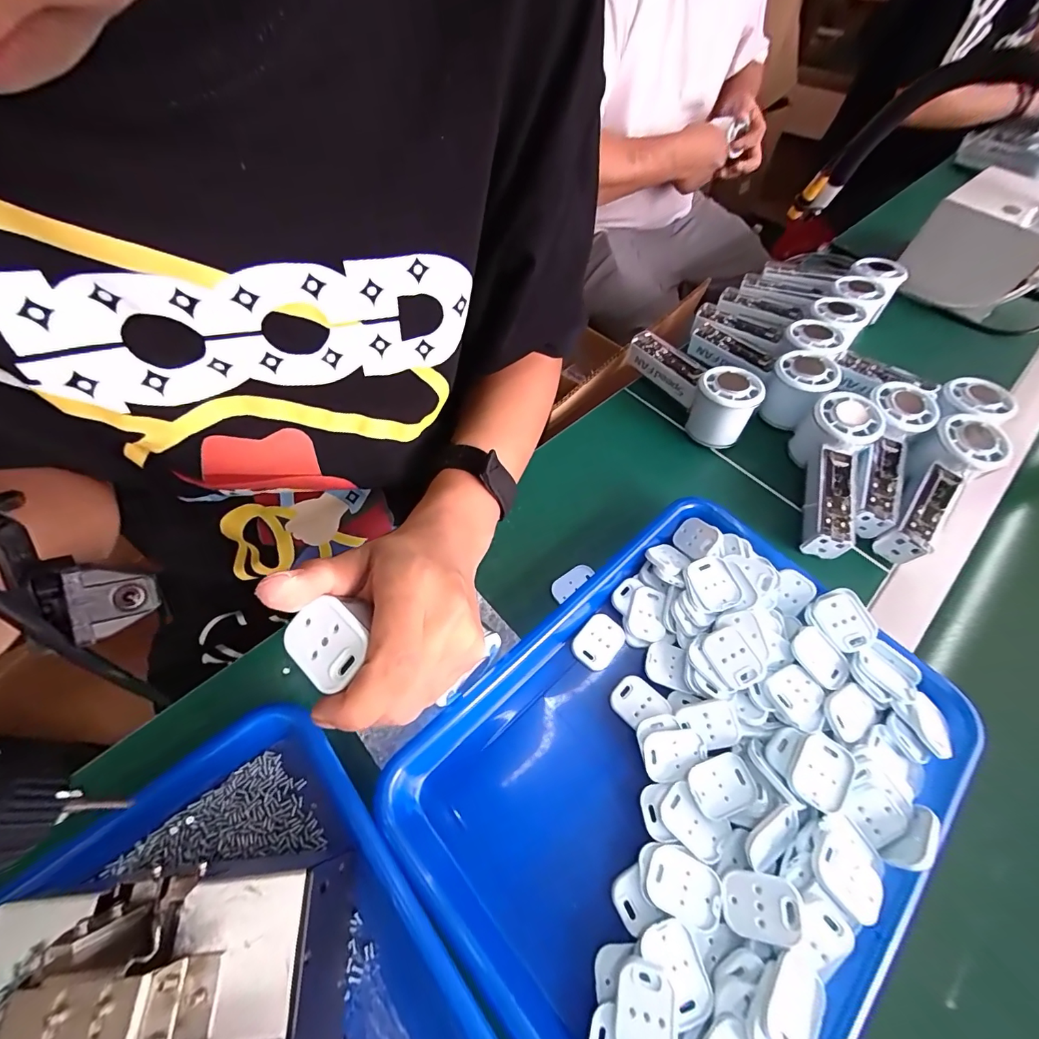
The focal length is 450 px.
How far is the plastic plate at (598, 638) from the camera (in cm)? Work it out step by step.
Edge pixels: (615, 621), (581, 663)
Physical size: about 4.0 cm
Apparent size = sqrt((615 - 581)^2 + (663 - 621)^2) = 54 px
Depth = focal length * physical size / apparent size = 450 * 4.0 / 54 = 33.3 cm
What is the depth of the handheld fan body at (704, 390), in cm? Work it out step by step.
Edge pixels: (629, 349), (762, 402)
Physical size: about 14.9 cm
Apparent size = sqrt((762 - 629)^2 + (402 - 349)^2) = 143 px
Depth = focal length * physical size / apparent size = 450 * 14.9 / 143 = 46.9 cm
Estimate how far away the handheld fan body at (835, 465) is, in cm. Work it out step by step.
Edge pixels: (847, 392), (805, 554)
Physical size: about 15.3 cm
Apparent size = sqrt((847 - 805)^2 + (554 - 392)^2) = 167 px
Depth = focal length * physical size / apparent size = 450 * 15.3 / 167 = 41.2 cm
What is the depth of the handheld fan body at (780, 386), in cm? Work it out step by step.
Edge pixels: (688, 343), (837, 387)
Physical size: about 16.6 cm
Apparent size = sqrt((837 - 688)^2 + (387 - 343)^2) = 155 px
Depth = focal length * physical size / apparent size = 450 * 16.6 / 155 = 48.2 cm
